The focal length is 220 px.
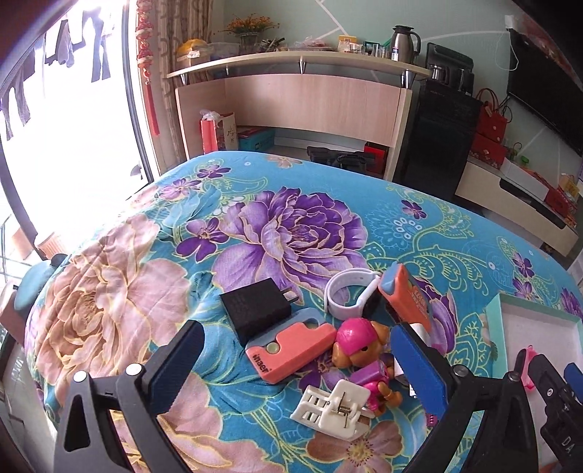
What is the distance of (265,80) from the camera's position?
112.6 cm

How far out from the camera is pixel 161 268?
22.7 centimetres

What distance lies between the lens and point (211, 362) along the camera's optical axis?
0.537 ft

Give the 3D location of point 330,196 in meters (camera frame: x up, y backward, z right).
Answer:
(0.094, -0.337, 0.054)

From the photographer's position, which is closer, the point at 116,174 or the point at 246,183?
the point at 246,183

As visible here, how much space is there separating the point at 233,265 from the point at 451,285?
0.263 metres

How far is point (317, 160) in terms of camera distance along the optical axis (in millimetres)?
1183

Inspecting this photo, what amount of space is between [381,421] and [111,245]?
0.376 m

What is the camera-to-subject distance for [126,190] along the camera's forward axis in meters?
1.314

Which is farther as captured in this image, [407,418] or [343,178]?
[343,178]

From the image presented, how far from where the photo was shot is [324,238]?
27.5cm

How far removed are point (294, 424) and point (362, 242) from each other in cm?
21.6

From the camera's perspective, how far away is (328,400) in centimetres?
11.4

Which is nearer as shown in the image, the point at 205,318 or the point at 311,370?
the point at 311,370

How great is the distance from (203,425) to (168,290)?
14.2 centimetres

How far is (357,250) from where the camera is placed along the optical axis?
0.856 feet

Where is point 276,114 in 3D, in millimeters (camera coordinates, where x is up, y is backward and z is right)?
(967, -1300, -135)
